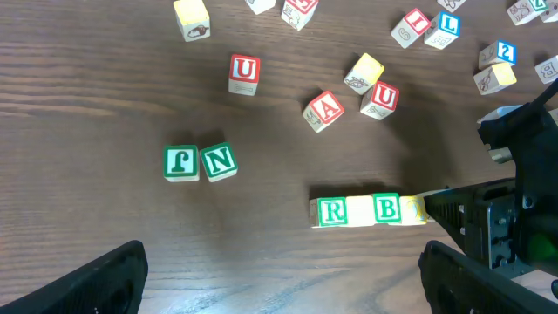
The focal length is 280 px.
If the wrist camera were aimed at the green cube at (180, 160), which way should it pan to aim at the yellow block at (370, 69), right or left?
A: left
B: right
B
Of the two ends of the x-interval covering the yellow block at (370, 69) and the green cube at (180, 160), which, right or left, is set by the yellow block at (370, 69)?
A: left
B: right
B
